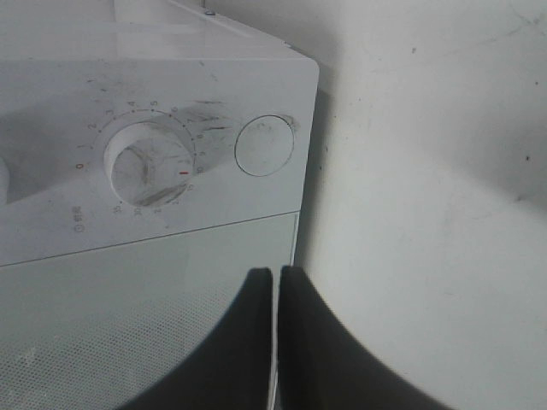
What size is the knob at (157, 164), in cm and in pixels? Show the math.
Physical size ≈ 3.8 cm
Edges: (104, 164), (192, 164)
Apparent size = 192 − 104 = 88 px
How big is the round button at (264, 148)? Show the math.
Physical size ≈ 3.4 cm
Edges: (264, 116), (264, 175)
Apparent size = 175 − 116 = 59 px
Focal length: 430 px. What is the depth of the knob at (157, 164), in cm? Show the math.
Distance = focal length × physical size ÷ apparent size = 430 × 3.8 ÷ 88 = 18.6 cm
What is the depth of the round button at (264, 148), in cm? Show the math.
Distance = focal length × physical size ÷ apparent size = 430 × 3.4 ÷ 59 = 24.8 cm
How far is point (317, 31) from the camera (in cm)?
25.4
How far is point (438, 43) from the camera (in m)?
0.177
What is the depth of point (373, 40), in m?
0.211
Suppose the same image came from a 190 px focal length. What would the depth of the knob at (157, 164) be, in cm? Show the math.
Distance = focal length × physical size ÷ apparent size = 190 × 3.8 ÷ 88 = 8.2 cm
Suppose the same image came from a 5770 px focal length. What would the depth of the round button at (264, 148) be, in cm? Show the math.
Distance = focal length × physical size ÷ apparent size = 5770 × 3.4 ÷ 59 = 332.5 cm
